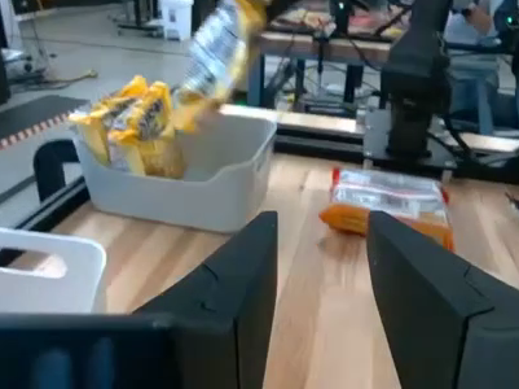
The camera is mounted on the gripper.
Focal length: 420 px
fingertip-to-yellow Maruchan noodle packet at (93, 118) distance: 37.3 centimeters.
